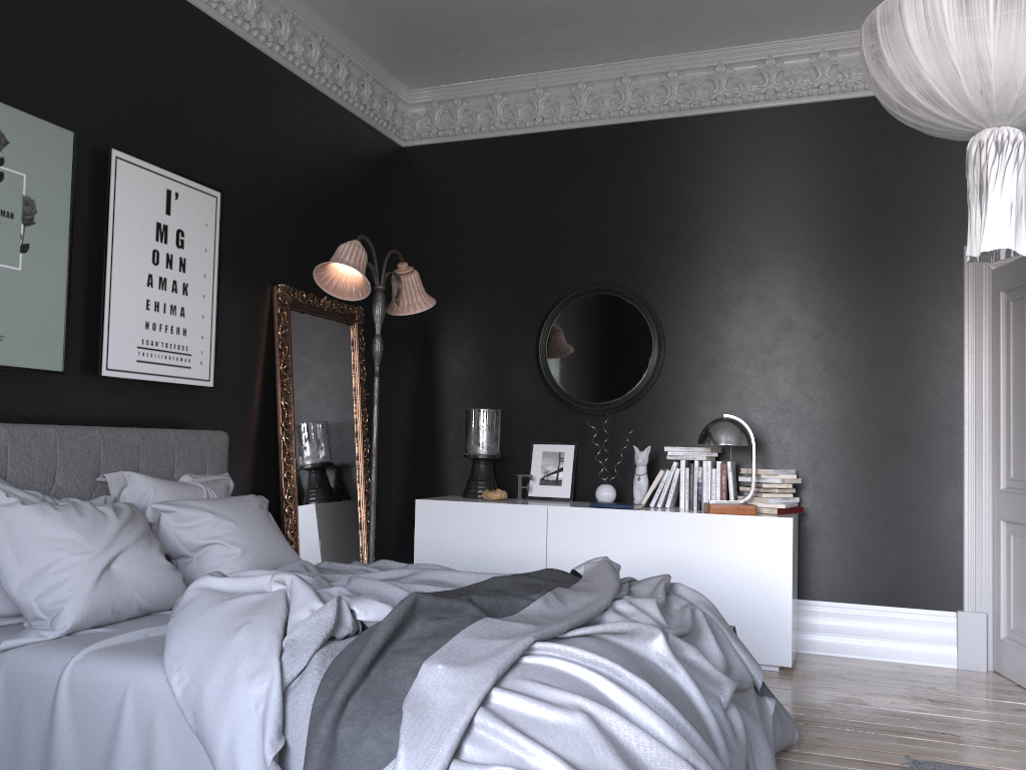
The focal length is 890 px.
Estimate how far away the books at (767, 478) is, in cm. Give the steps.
Edges: (738, 479), (796, 476)
Actual size ≈ 35.8 cm
Apparent size = √((796 - 738)² + (479 - 476)²) = 58 px
Distance = focal length × actual size / apparent size = 890 × 35.8 / 58 = 549.3 cm
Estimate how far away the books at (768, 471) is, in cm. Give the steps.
Edges: (740, 472), (796, 473)
Actual size ≈ 34.7 cm
Apparent size = √((796 - 740)² + (473 - 472)²) = 56 px
Distance = focal length × actual size / apparent size = 890 × 34.7 / 56 = 551.5 cm
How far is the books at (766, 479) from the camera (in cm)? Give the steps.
Edges: (738, 479), (801, 480)
Actual size ≈ 39.1 cm
Apparent size = √((801 - 738)² + (480 - 479)²) = 63 px
Distance = focal length × actual size / apparent size = 890 × 39.1 / 63 = 552.4 cm
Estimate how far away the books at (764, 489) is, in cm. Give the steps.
Edges: (739, 489), (796, 490)
Actual size ≈ 35.2 cm
Apparent size = √((796 - 739)² + (490 - 489)²) = 57 px
Distance = focal length × actual size / apparent size = 890 × 35.2 / 57 = 549.6 cm
